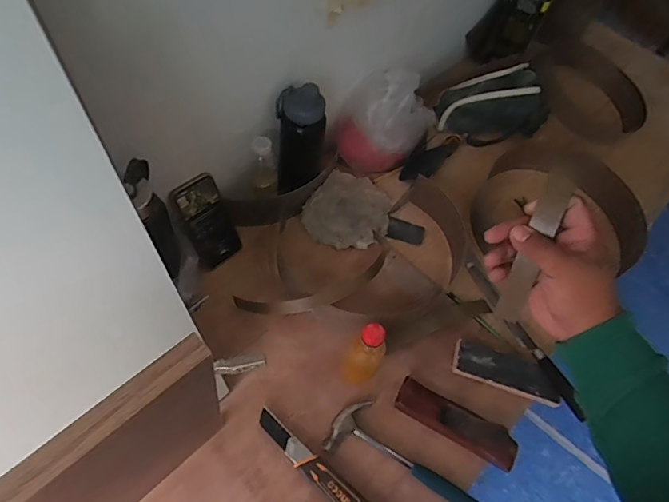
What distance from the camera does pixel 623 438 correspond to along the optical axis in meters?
0.387

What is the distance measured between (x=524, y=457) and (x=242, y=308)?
96.0 cm

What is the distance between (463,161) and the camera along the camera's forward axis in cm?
97.9

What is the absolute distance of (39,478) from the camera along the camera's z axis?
27.0 cm

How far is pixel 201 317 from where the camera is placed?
79.9cm

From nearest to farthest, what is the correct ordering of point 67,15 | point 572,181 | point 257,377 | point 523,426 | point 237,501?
1. point 237,501
2. point 257,377
3. point 67,15
4. point 572,181
5. point 523,426

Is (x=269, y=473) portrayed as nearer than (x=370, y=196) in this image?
Yes

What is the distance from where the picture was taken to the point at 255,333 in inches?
30.40

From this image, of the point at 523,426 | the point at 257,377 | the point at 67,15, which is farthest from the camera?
the point at 523,426

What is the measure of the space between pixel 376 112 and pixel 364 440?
586mm

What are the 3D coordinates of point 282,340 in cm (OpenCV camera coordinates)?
(-8.7, 14.9, 76.6)

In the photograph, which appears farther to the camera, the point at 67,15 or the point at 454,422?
the point at 67,15

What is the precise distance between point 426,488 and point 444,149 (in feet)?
2.160

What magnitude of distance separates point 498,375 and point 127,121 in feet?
2.705

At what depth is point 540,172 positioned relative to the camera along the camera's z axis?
1042 millimetres

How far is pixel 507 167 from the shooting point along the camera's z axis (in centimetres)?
112.4

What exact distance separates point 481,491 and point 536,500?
0.148 metres

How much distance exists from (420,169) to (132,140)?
60.4 centimetres

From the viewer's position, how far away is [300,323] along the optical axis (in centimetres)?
77.4

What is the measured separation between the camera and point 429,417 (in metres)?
0.706

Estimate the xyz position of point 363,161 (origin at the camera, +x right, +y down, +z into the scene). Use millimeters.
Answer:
(59, -187, 970)

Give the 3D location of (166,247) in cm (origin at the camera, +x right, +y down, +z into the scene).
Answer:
(-25.5, -0.6, 69.2)

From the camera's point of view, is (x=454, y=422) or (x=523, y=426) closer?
(x=454, y=422)
